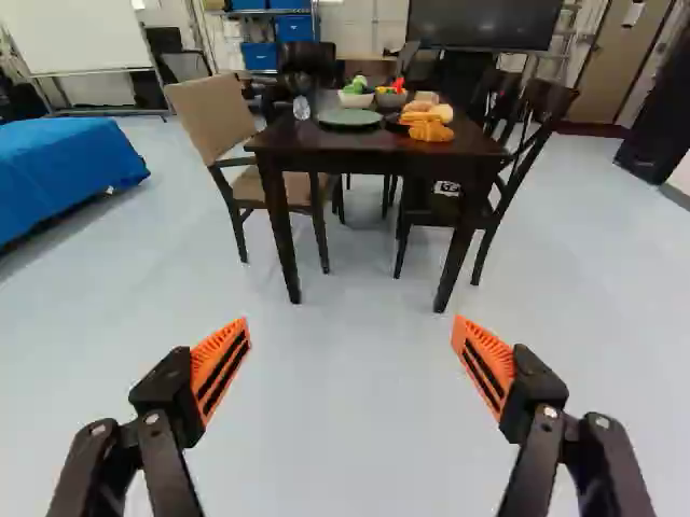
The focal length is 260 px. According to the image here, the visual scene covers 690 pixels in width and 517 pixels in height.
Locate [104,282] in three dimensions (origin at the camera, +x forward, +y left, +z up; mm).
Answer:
(1322, 1321, -76)

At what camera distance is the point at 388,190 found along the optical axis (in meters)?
1.86

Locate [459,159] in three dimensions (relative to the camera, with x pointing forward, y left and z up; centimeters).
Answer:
(74.1, -30.2, 31.4)

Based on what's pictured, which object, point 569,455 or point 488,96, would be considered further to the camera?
point 488,96

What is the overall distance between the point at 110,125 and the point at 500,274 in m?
2.89

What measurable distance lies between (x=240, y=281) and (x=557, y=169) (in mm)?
3246

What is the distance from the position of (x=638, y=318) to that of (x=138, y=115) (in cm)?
623.8

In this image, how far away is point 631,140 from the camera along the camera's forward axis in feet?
8.79

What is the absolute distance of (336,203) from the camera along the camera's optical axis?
1777mm

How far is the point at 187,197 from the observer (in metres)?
2.02

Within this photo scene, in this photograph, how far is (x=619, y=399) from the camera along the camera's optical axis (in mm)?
942

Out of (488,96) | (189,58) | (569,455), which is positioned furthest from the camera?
(189,58)

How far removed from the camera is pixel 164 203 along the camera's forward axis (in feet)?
6.43

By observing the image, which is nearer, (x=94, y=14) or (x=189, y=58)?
(x=189, y=58)

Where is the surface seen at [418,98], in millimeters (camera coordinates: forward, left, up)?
(1120, -278, 745)

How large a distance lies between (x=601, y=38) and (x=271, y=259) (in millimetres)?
5898

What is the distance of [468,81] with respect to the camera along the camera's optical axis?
10.486 ft

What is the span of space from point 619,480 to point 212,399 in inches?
6.66

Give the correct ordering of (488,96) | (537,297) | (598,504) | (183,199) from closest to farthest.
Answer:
(598,504), (537,297), (488,96), (183,199)

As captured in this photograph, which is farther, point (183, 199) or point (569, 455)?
point (183, 199)

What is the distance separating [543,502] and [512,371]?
5.3 cm

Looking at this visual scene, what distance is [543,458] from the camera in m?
0.09

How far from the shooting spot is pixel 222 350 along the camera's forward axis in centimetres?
14.2
